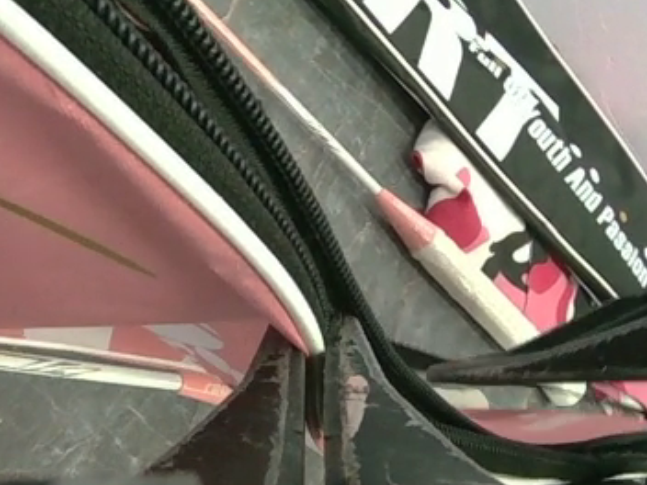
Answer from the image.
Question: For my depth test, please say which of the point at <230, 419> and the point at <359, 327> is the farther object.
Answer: the point at <359, 327>

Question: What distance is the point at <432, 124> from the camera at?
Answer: 54.6 cm

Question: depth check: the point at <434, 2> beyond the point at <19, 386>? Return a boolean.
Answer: true

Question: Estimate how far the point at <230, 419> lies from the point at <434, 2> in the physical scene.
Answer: 48.1 cm

